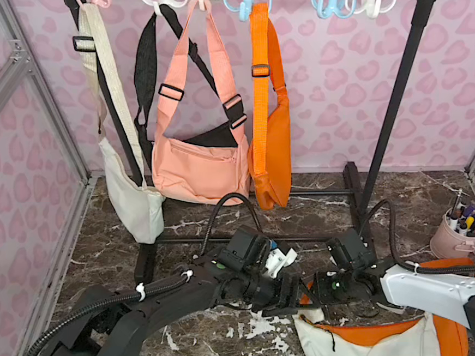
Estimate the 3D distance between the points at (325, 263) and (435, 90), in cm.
53.4
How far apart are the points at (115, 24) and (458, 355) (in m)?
1.021
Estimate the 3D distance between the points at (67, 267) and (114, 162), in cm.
30.2
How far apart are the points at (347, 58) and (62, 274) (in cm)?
89.5
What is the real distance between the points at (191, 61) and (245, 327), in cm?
57.5
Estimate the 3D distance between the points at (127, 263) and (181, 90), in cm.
48.9
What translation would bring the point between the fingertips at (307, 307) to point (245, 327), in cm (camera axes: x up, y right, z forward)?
-6.7, -12.8, 9.2
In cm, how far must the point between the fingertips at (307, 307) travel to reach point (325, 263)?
21.8
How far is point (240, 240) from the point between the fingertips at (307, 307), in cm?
22.3
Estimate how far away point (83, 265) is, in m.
1.030
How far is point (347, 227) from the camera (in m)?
1.101
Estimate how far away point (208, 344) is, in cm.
89.9
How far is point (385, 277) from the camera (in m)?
0.662
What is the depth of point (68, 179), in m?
1.211
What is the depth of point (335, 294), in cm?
83.8
